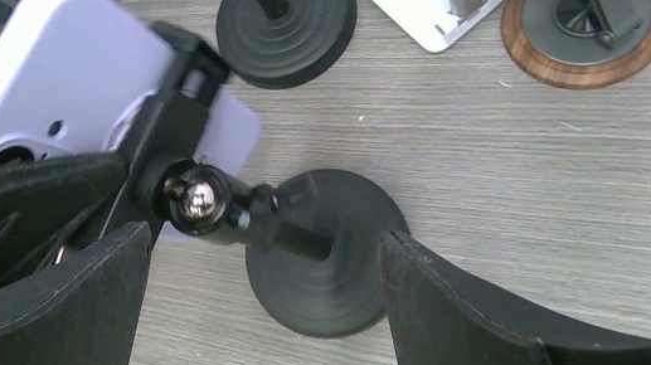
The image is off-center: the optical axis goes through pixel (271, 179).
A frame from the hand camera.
Prompt: In the camera frame (x right, y down, z forward), what are the coordinates of the white phone if the origin is placed at the point where the gripper's fingertips meet? Use cm.
Response: (-5.5, -5.1, -0.7)

